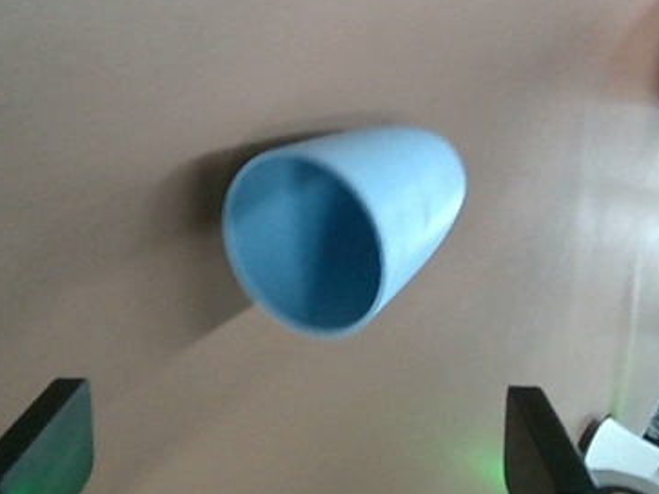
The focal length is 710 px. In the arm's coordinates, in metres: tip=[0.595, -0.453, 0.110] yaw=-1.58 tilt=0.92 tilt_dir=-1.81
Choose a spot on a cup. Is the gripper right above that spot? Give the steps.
Cup: at (342, 229)
Where the gripper would land: (38, 295)
Gap right in the picture: about 0.141 m
Gap up in the picture: about -0.019 m, ignoring height (the point only appears above the landing spot because of the viewpoint)
Picture right, in the arm's axes = (cos(yaw), sin(yaw)) = (cos(-1.58), sin(-1.58)) = (-0.009, -1.000)
Picture up, in the arm's axes = (-sin(yaw), cos(yaw)) = (1.000, -0.009)
Move = gap right * picture right + gap up * picture up = 0.141 * (-0.009, -1.000) + (-0.019) * (1.000, -0.009) = (-0.020, -0.141) m
Goal = tip + move = (0.595, -0.453) + (-0.020, -0.141) = (0.575, -0.594) m
Length of the move = sqrt((-0.020)^2 + (-0.141)^2) = 0.142 m
Lined up (within 0.02 m)? 0.142 >= 0.02, so no
